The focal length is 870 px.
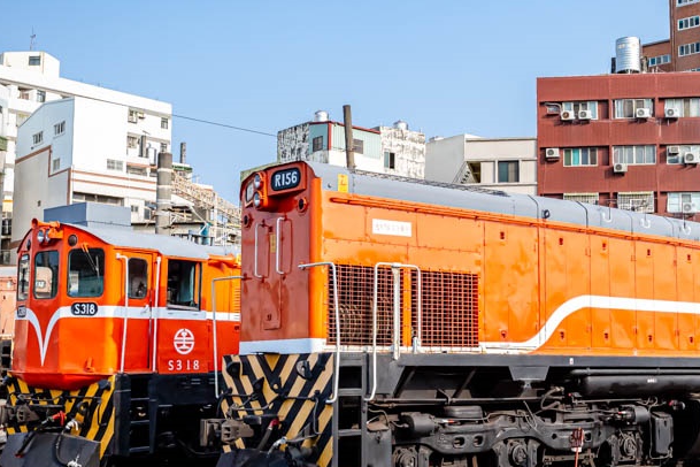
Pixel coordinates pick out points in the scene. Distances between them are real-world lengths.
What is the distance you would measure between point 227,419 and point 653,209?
38.1 m

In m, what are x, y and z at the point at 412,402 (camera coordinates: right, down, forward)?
(0.63, 1.72, 8.78)

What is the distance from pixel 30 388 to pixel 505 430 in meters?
6.41

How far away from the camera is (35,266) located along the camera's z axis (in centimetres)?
1211

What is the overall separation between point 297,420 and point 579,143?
38.2 meters

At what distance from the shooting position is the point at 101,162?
5441 centimetres

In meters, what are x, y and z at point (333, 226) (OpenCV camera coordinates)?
(-0.16, -0.07, 8.88)

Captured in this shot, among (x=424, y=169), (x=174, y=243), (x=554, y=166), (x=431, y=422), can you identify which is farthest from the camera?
(x=424, y=169)

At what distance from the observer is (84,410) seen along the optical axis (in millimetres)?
11305

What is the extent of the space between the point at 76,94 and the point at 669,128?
46.7 m

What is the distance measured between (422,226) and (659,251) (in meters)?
3.74

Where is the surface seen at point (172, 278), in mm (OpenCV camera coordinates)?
(-2427, 634, 12281)

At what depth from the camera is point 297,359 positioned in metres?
8.66

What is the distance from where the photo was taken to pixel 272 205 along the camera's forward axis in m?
9.50

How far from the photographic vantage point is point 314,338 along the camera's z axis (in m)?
8.55

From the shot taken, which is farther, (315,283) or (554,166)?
(554,166)

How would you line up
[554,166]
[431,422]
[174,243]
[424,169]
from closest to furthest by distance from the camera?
[431,422] < [174,243] < [554,166] < [424,169]

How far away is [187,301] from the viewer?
40.7 feet

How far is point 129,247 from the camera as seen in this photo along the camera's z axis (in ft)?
38.7

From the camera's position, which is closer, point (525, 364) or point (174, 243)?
point (525, 364)

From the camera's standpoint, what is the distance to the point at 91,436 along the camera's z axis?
441 inches

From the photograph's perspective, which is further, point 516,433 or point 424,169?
point 424,169

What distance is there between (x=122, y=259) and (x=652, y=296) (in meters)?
6.93
